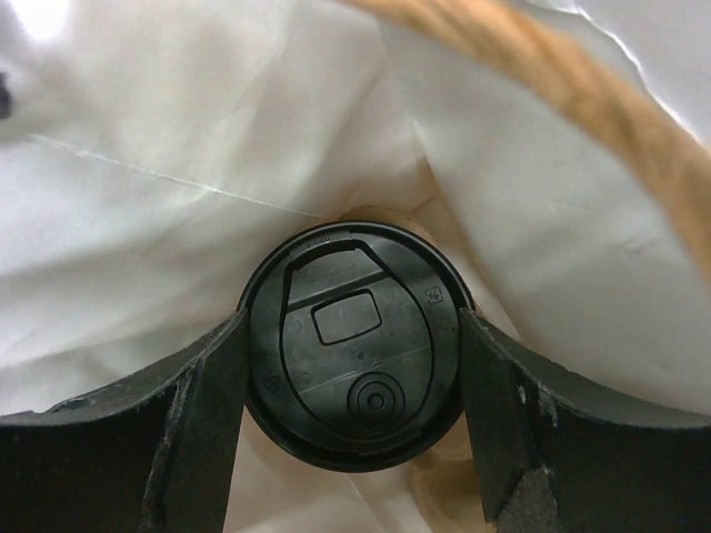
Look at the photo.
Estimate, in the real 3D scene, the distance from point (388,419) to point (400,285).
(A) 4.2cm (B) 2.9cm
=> (A)
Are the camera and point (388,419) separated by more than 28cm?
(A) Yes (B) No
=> (B)
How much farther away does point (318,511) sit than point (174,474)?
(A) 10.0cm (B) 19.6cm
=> (A)
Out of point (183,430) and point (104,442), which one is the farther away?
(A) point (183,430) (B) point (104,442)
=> (A)
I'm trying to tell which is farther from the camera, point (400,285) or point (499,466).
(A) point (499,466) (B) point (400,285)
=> (B)
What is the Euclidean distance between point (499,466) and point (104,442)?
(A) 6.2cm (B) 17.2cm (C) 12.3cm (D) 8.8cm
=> (D)
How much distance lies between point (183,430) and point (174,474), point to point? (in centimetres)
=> 0.8cm
